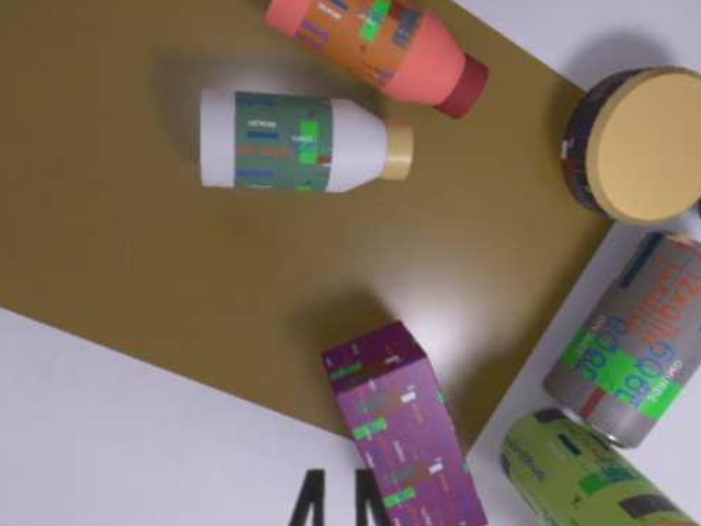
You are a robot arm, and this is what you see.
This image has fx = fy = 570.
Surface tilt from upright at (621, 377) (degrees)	51°
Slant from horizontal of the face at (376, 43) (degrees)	20°
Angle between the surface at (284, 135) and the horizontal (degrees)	12°
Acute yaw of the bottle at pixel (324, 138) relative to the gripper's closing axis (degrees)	4°
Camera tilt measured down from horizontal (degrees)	71°
